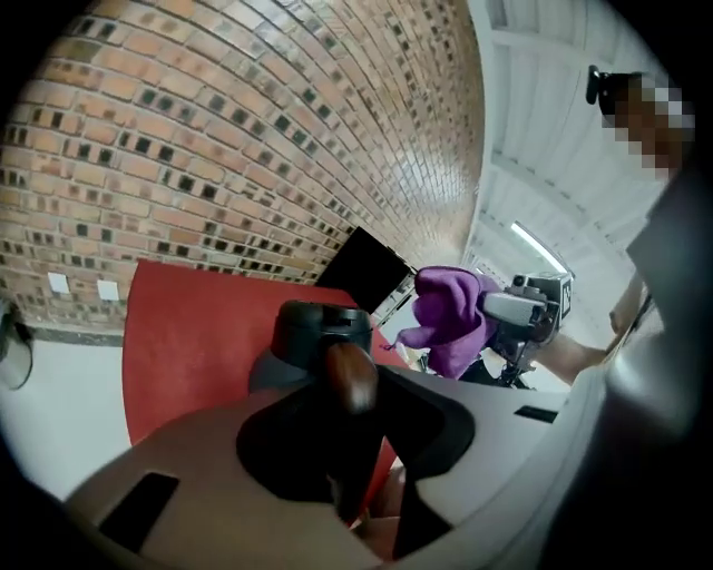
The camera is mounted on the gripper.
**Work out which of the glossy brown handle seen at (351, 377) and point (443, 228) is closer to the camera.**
The glossy brown handle seen at (351, 377)

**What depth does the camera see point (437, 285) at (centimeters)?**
Approx. 18.1 centimeters

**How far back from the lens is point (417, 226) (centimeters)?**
Approx. 145.5 centimeters

